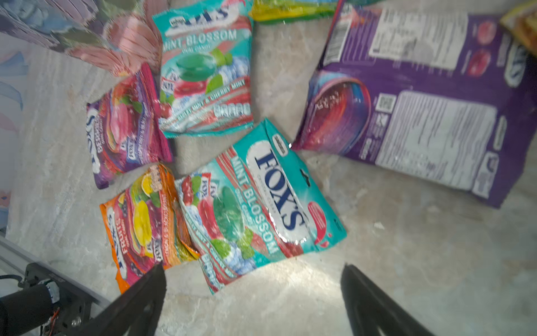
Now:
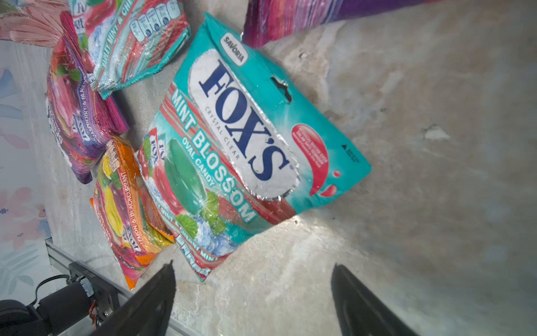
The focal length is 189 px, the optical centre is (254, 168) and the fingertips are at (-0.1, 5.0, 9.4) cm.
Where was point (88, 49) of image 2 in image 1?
[172, 105]
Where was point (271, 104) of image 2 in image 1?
[298, 185]
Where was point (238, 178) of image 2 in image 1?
[272, 224]
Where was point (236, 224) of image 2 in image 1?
[262, 253]
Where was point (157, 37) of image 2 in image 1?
[229, 119]
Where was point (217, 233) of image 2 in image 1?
[245, 257]
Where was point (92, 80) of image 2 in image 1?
[163, 123]
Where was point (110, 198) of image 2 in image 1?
[143, 211]
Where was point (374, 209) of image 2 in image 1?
[345, 258]
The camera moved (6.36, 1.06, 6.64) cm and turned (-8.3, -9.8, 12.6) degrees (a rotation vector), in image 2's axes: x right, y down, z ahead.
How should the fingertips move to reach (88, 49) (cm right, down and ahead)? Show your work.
Match in image 1: (172, 105)
Lens distortion: small
Without the rotation = (172, 105) rotated by (8.3, 9.8, -12.6) degrees = (190, 94)
Shift in x = 190 − 88 = 102 px
Pixels from centre = 190 − 254 = -64 px
Depth = (focal length × move right − pixels from centre × move ahead) ÷ shift = (189 × 6.36 − (-64) × 6.64) ÷ 102 = (1202.04 − (-424.96)) ÷ 102 = 1627 ÷ 102 = 16.0 cm
Right of the camera ≈ -14.1 cm
Down from the camera ≈ -9.6 cm
Offset = (right, down, depth) − fingertips = (-14.1, -9.6, 16.0) − (-0.1, 5.0, 9.4) = (-14.0, -14.6, 6.6) cm
Would closing now pinch that exact spot? no
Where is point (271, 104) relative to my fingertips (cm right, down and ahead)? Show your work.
Match in image 1: (298, 185)
Lens distortion: small
Without the rotation = (298, 185) rotated by (8.3, 9.8, -12.6) degrees = (334, 144)
Shift in x = 334 − 271 = 63 px
Pixels from centre = 334 − 254 = 80 px
Depth = (focal length × move right − pixels from centre × move ahead) ÷ shift = (189 × 6.36 − 80 × 6.64) ÷ 63 = (1202.04 − 531.2) ÷ 63 = 670.84 ÷ 63 = 10.6 cm
Right of the camera ≈ 1.0 cm
Down from the camera ≈ -3.4 cm
Offset = (right, down, depth) − fingertips = (1.0, -3.4, 10.6) − (-0.1, 5.0, 9.4) = (1.1, -8.4, 1.2) cm
Would closing now pinch that exact spot? no
